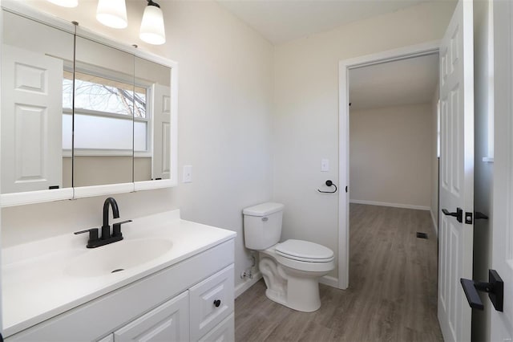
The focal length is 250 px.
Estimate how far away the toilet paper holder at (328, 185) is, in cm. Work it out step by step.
Endpoints: (317, 189), (337, 189)
Actual span ≈ 19.1 cm
Apparent span = 337 - 317 = 20 px
Distance from the camera = focal length · actual span / apparent span = 250 · 19.1 / 20 = 238.8 cm
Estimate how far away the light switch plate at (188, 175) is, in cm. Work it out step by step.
Endpoints: (187, 165), (187, 182)
Actual span ≈ 12.3 cm
Apparent span = 182 - 165 = 17 px
Distance from the camera = focal length · actual span / apparent span = 250 · 12.3 / 17 = 180.9 cm
